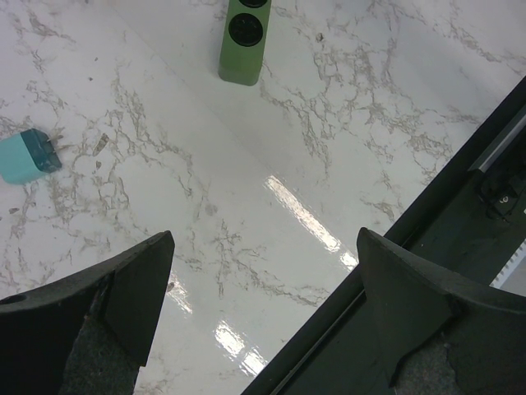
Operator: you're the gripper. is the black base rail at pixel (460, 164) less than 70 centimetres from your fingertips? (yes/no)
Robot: yes
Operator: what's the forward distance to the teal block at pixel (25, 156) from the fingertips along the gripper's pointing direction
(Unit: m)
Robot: Around 0.142 metres to go.
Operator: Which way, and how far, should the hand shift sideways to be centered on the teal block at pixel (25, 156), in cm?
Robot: It comes to 22.7 centimetres to the left.
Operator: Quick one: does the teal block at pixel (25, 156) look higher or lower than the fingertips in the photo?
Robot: In the photo, the teal block at pixel (25, 156) appears higher than the fingertips.
